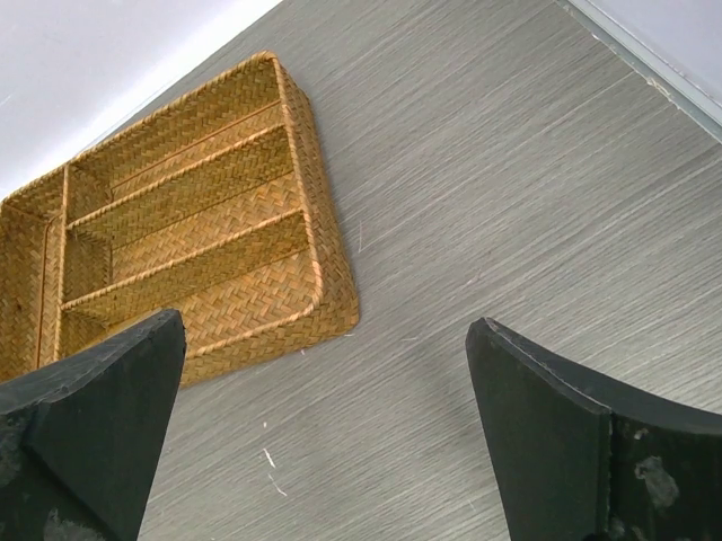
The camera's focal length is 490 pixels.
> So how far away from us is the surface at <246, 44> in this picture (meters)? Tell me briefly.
Along the camera's viewing axis, the surface at <246, 44> is 0.536 meters out.
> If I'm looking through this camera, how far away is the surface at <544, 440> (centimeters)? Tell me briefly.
The camera sees the surface at <544, 440> at a depth of 10.0 centimeters.
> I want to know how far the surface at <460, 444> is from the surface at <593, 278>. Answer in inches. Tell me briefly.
Between the surface at <460, 444> and the surface at <593, 278>, the distance is 5.5 inches.
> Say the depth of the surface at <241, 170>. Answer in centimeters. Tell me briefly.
The surface at <241, 170> sits 43.2 centimeters from the camera.
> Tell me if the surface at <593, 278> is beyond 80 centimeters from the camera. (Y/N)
N
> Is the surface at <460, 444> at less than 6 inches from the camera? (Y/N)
N
